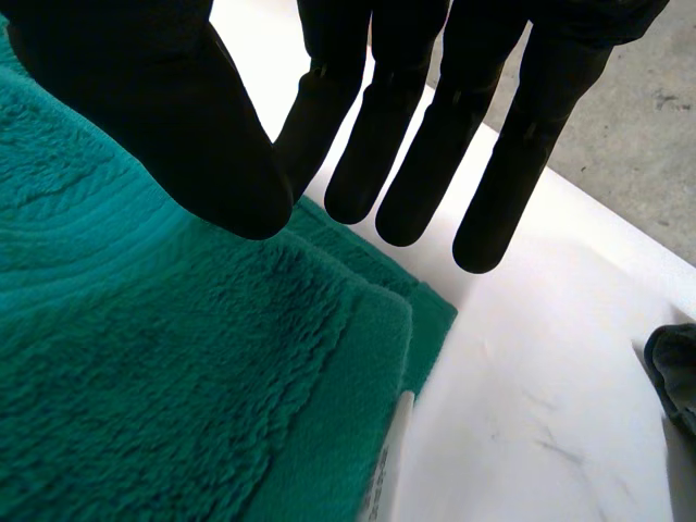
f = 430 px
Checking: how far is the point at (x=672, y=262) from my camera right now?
0.40 m
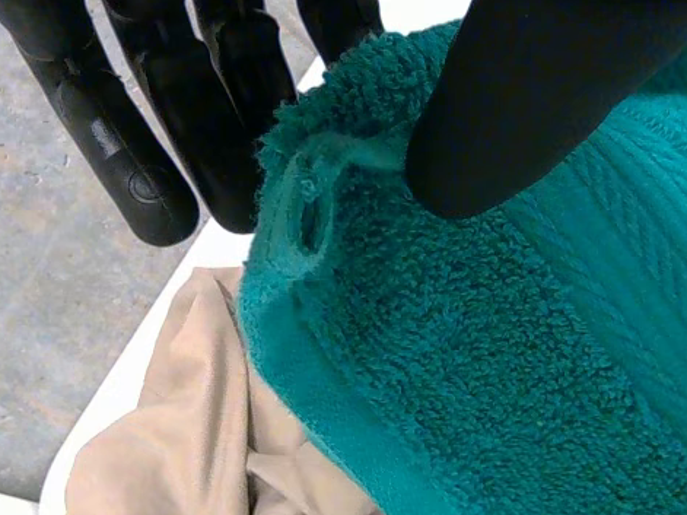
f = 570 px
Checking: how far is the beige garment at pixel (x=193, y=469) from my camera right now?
0.32 m
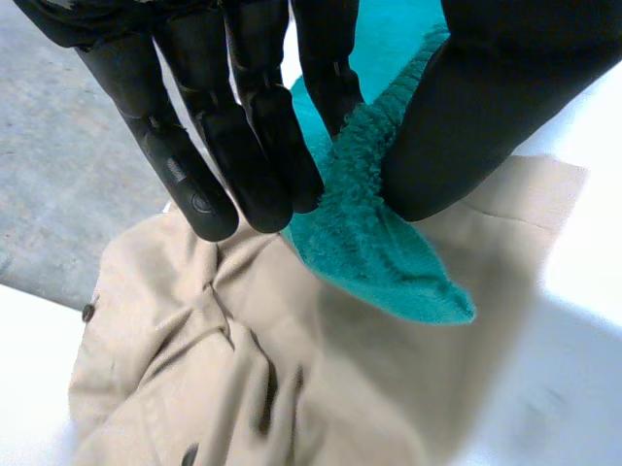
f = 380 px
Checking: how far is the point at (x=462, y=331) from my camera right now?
0.16 m
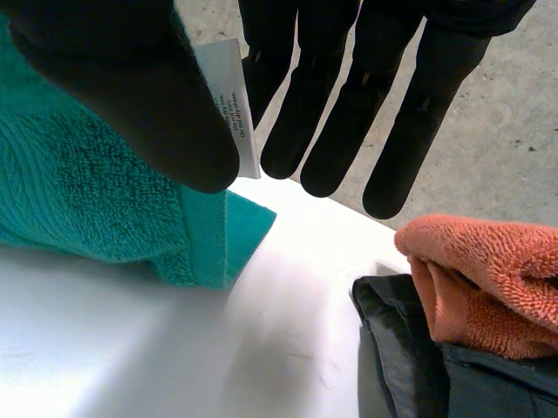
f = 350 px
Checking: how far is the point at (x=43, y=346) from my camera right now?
0.16 m
